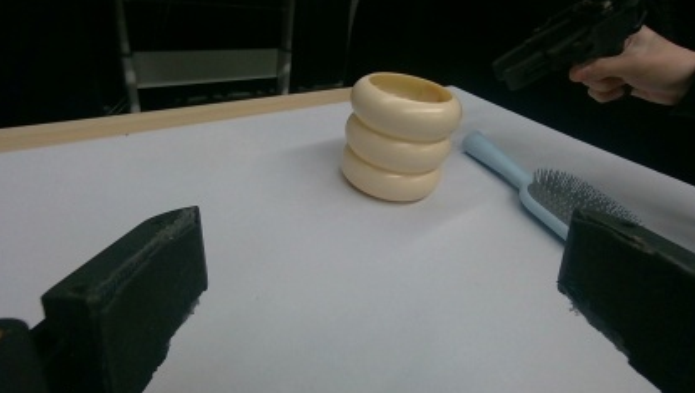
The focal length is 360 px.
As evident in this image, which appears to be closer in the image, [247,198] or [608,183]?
[247,198]

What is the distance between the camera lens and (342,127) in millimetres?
472

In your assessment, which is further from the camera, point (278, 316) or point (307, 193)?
point (307, 193)

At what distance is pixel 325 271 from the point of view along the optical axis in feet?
0.865

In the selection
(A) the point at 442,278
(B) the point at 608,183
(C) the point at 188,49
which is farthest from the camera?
(C) the point at 188,49

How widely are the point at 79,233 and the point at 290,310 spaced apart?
16.0 centimetres

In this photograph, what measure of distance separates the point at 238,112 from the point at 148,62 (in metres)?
1.249

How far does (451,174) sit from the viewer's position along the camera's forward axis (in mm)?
419

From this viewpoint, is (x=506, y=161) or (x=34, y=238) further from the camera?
(x=506, y=161)

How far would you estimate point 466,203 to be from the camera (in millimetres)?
374

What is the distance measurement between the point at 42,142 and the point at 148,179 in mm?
147

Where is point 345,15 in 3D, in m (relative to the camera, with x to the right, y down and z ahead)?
(-0.010, -1.150, 2.301)

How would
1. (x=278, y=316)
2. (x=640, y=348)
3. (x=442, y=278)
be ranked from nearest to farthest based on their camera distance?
1. (x=640, y=348)
2. (x=278, y=316)
3. (x=442, y=278)

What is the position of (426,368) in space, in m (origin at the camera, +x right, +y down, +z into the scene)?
(0.047, 0.102, 0.214)

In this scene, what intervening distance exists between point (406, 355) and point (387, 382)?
22 millimetres

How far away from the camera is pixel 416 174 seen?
333 mm

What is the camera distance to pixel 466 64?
146.2 cm

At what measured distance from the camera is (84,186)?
29.4cm

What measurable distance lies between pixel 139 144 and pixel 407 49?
4.607ft

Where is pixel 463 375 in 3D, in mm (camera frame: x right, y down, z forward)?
(69, 106, 215)

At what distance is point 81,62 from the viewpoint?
45.88 inches

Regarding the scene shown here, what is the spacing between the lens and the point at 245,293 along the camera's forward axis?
237mm

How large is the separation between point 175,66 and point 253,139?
1.399 meters
